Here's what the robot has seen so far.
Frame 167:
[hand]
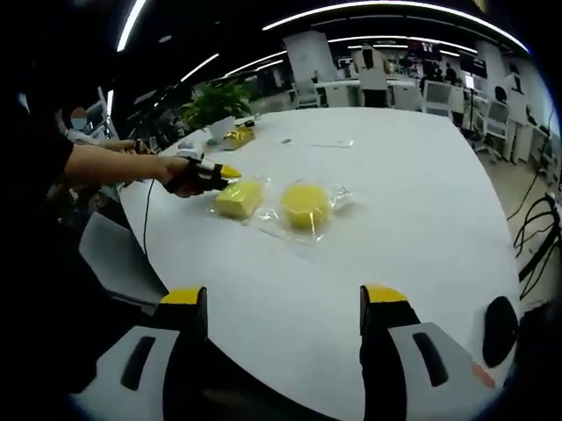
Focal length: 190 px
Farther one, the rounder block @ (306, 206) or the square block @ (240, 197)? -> square block
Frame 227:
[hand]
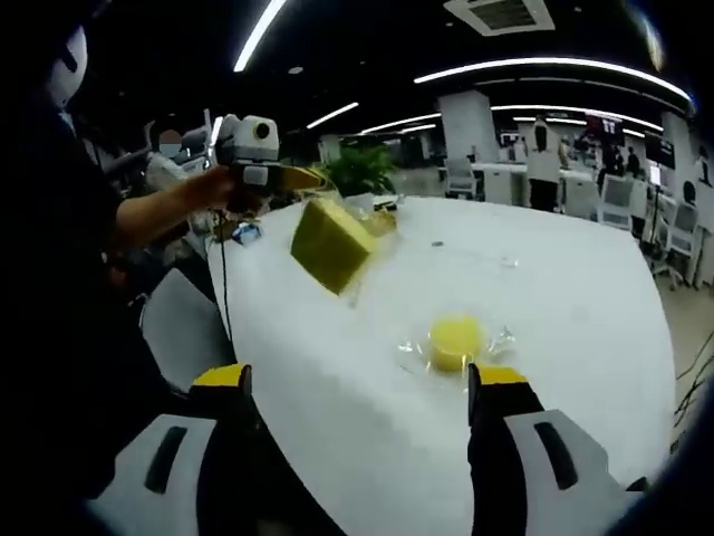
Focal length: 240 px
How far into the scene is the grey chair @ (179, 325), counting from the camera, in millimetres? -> 344
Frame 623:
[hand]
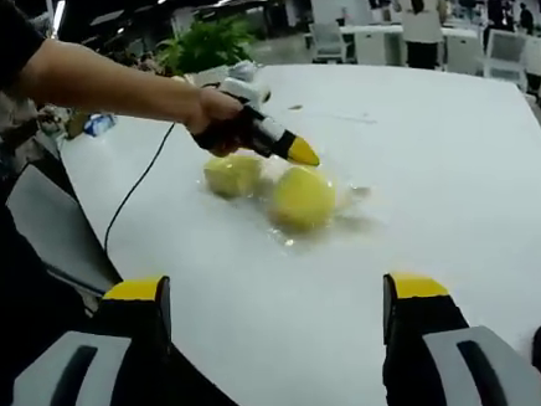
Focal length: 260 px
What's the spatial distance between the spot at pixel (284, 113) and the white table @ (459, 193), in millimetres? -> 507
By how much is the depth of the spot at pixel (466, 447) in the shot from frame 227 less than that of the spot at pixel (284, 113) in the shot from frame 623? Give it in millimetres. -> 518
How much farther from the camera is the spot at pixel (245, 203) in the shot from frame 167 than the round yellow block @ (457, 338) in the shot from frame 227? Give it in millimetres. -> 87
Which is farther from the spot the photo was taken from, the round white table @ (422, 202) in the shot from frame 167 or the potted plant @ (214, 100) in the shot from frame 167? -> potted plant
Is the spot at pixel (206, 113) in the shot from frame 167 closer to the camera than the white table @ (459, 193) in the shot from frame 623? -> No
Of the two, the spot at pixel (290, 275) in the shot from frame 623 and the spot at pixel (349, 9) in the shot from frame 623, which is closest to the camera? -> spot at pixel (290, 275) in the shot from frame 623
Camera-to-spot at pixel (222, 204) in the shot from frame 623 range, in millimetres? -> 427
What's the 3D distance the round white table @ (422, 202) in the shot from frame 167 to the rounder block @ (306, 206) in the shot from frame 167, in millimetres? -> 224
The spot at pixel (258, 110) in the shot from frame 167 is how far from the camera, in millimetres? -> 4647
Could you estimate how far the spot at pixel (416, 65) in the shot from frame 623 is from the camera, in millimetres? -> 2081
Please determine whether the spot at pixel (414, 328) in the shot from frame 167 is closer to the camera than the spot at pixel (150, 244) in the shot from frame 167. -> Yes
